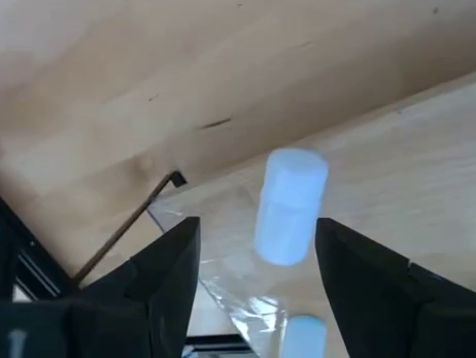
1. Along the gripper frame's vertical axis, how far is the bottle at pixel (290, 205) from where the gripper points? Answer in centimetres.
The up/down move of the end effector in its own frame that lines it up with the bottle at pixel (290, 205) is 2.3 cm down.
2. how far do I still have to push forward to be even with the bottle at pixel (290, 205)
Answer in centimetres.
In the pointing direction, the distance still to close between the jaws and the bottle at pixel (290, 205) is 6.3 cm.
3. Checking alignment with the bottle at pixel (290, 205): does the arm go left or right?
For alignment with the bottle at pixel (290, 205), the direction of travel is right.
